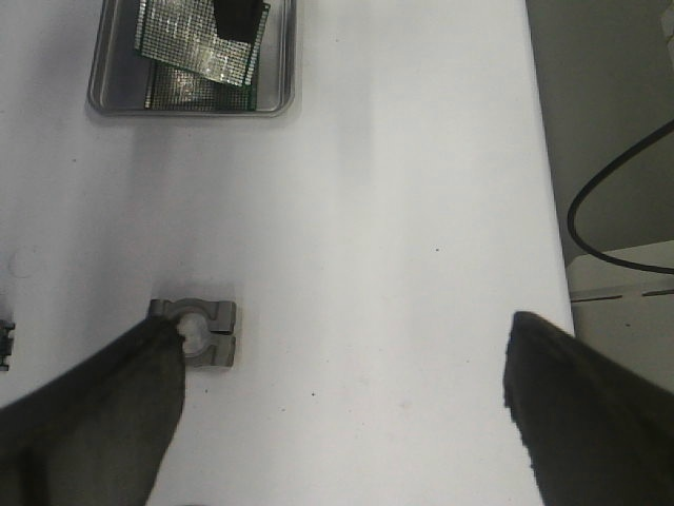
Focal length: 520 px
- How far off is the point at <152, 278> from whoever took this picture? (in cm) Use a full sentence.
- The point at <152, 278> lies at roughly 34 cm from the camera.
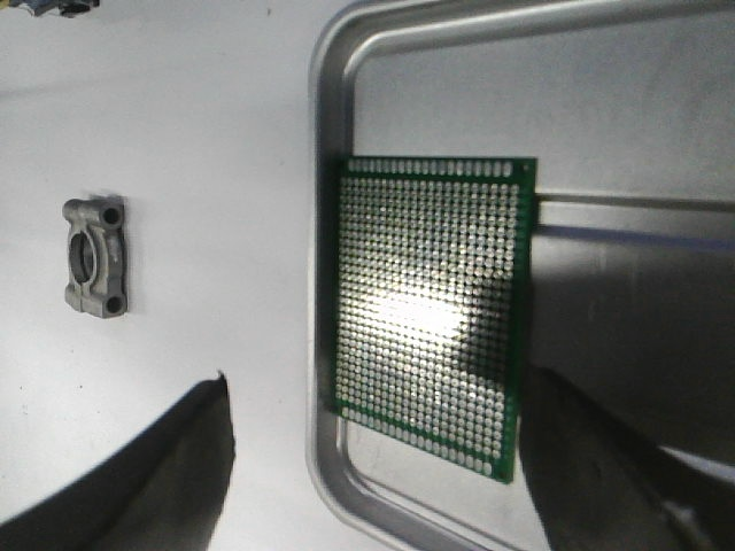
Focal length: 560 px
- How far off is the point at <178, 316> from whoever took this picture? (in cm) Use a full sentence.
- The point at <178, 316> lies at roughly 24 cm from the camera.
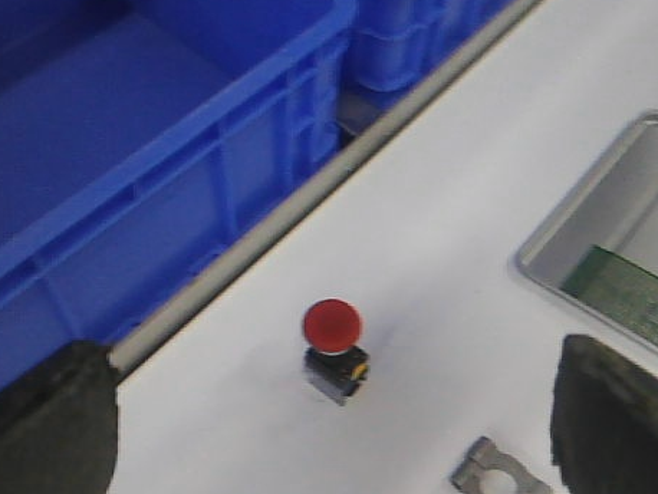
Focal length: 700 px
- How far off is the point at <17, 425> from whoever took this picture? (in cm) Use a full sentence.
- The point at <17, 425> lies at roughly 8 cm from the camera.
